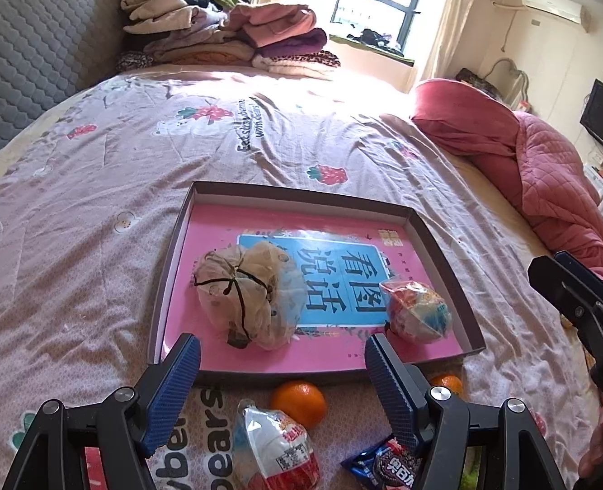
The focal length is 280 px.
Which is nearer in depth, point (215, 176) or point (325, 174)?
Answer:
point (215, 176)
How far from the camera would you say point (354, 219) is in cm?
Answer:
37.3
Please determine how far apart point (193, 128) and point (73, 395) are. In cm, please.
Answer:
46.2
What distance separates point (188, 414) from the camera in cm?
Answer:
16.0
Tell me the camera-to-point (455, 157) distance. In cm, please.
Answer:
74.7
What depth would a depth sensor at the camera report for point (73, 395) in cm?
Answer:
13.6
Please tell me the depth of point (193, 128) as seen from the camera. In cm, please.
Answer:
45.7
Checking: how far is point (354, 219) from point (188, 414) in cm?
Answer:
30.4
